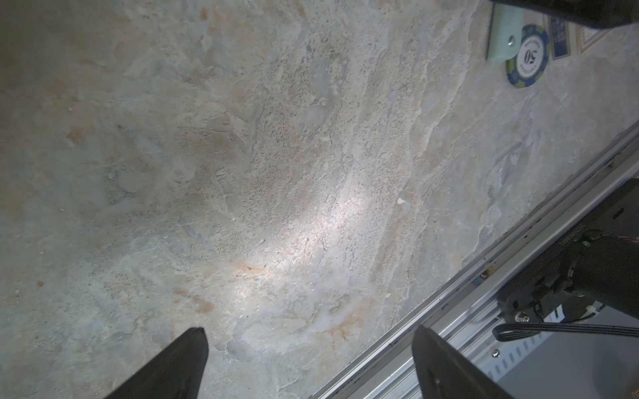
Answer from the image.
What is the projected distance from the fingertips to the poker chip at [526, 57] along the approach direction? Roughly is fine.
Answer:
About 142 millimetres, forward only.
How far should the hand move laterally to line up with the poker chip at [526, 57]? Roughly is fine.
Answer:
Approximately 167 millimetres right.
